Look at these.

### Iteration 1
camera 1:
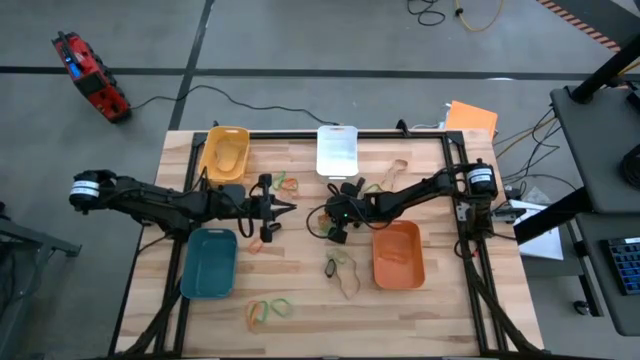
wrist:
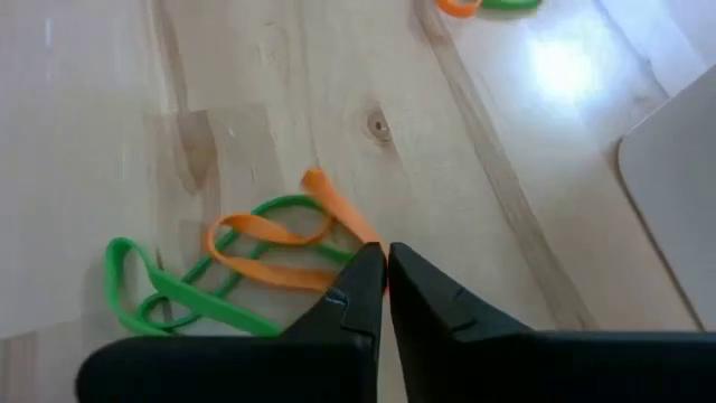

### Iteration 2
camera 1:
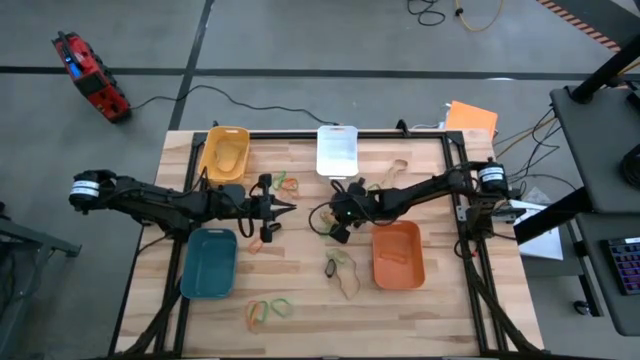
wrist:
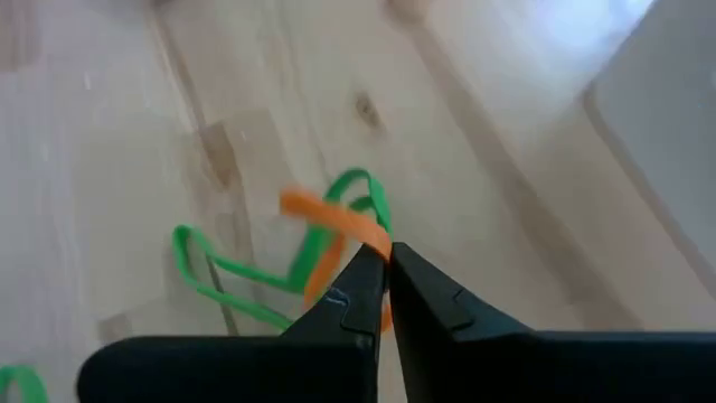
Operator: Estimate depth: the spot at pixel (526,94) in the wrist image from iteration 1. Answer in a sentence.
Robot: The camera is 15.9 cm from the spot at pixel (526,94) in the wrist image from iteration 1.

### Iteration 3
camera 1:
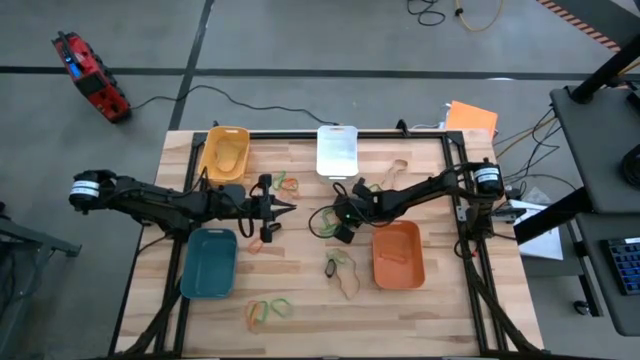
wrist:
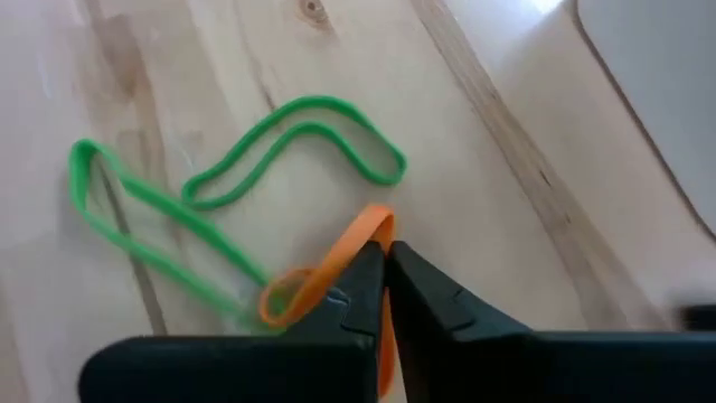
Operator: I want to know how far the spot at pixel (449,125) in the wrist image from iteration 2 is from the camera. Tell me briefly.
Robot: About 16.0 cm from the camera.
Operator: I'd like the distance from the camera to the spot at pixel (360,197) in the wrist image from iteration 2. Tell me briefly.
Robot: Roughly 14.9 cm from the viewpoint.
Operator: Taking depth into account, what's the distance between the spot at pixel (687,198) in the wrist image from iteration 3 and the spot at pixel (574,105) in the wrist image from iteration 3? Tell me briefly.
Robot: Best guess: 4.9 cm.
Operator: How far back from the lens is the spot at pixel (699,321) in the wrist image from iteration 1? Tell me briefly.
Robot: 12.9 cm or so.
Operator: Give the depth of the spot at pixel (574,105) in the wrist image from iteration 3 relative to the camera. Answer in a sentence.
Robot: The camera is 13.1 cm from the spot at pixel (574,105) in the wrist image from iteration 3.
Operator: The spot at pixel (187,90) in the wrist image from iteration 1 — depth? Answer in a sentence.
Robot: Its depth is about 13.5 cm.
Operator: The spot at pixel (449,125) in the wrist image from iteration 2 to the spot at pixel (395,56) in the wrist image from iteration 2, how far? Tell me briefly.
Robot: About 4.3 cm apart.
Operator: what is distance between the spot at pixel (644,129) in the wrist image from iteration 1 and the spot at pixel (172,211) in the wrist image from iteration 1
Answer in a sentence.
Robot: It's about 17.6 cm.
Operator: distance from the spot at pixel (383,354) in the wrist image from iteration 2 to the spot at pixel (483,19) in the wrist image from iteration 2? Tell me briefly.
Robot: ~16.2 cm
